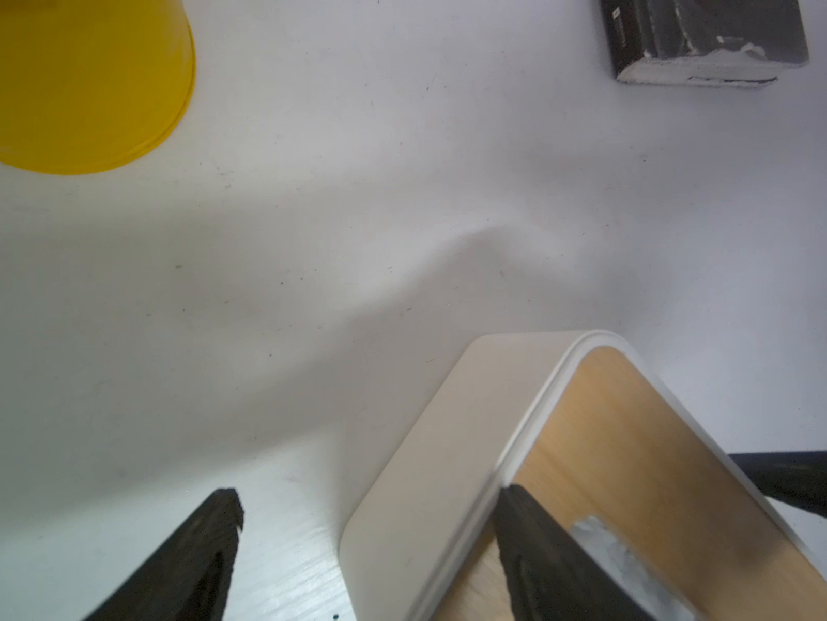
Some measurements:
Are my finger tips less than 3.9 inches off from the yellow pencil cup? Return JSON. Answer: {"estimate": false}
